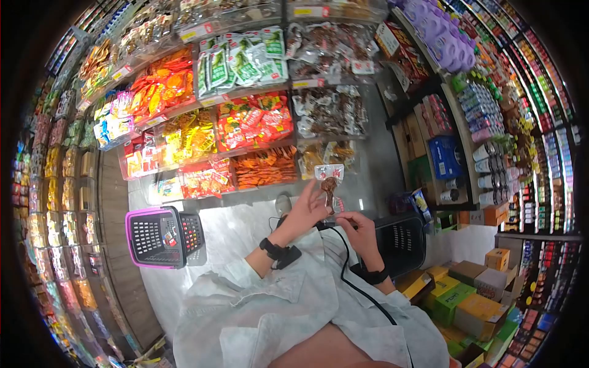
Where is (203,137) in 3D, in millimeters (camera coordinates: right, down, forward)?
(-397, -209, 677)

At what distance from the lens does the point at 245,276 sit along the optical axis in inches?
15.10

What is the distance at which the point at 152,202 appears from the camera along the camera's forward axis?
82.0cm

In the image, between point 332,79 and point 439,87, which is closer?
point 332,79

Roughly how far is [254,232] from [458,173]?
5.136ft

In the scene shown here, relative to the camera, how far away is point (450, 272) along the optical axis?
1.224 m

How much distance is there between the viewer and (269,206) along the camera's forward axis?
147.2 centimetres

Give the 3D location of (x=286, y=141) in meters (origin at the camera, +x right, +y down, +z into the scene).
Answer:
(-0.055, -0.181, 0.715)

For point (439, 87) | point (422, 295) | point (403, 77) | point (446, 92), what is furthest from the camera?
point (422, 295)

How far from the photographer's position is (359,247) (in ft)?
1.400

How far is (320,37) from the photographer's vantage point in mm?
415

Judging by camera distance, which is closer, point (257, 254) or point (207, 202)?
point (257, 254)

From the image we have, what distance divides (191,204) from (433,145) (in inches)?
74.29

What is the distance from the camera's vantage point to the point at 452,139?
0.909 metres

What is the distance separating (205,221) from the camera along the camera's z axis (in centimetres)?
143.4

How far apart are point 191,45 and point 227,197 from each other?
4.075 ft

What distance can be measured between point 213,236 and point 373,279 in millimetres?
1375

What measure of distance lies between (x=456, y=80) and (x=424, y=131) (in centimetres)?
44.7

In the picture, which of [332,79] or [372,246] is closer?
[372,246]

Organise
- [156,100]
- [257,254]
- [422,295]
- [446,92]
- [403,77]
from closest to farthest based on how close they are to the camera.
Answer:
1. [257,254]
2. [156,100]
3. [446,92]
4. [403,77]
5. [422,295]

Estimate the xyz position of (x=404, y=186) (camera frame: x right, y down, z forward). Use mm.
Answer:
(910, -13, 1479)

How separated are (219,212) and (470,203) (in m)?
1.791

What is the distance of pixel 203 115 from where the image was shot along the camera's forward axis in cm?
67.7
